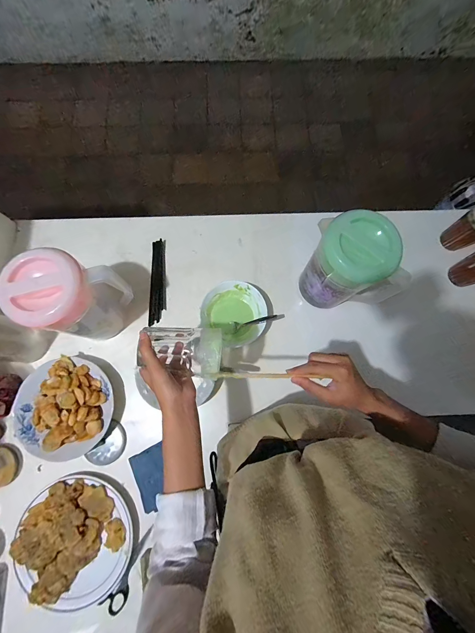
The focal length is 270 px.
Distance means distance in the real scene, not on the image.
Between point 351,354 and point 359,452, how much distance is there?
36.9cm

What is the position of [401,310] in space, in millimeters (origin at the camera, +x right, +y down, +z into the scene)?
(424, -17, 711)

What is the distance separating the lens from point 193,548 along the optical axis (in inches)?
12.32

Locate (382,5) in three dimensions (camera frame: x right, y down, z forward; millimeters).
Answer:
(774, -1665, 1465)

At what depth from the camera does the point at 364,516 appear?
210 mm

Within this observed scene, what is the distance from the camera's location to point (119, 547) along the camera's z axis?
52.0cm

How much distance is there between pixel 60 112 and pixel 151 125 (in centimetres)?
50.7

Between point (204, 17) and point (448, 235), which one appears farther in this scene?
point (204, 17)

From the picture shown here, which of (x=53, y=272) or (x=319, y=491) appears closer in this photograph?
(x=319, y=491)

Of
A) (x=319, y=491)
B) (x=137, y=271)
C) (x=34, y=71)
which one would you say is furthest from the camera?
(x=34, y=71)

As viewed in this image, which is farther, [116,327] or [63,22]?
[63,22]

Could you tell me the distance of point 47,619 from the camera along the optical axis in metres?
0.505

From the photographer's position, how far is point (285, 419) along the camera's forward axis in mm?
427

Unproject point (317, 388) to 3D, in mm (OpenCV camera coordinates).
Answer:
(112, 102, 387)

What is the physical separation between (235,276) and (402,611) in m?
0.603

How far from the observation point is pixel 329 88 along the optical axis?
1.588 metres

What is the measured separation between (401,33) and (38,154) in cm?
224.1

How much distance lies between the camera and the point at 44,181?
1716 mm

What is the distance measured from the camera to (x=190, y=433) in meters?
0.365

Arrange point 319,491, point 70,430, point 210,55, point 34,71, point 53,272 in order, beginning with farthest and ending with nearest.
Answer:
point 210,55 → point 34,71 → point 70,430 → point 53,272 → point 319,491

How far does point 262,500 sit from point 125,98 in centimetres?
211.4

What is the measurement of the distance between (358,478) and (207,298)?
1.440 ft

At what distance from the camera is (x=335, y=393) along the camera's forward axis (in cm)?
38.0
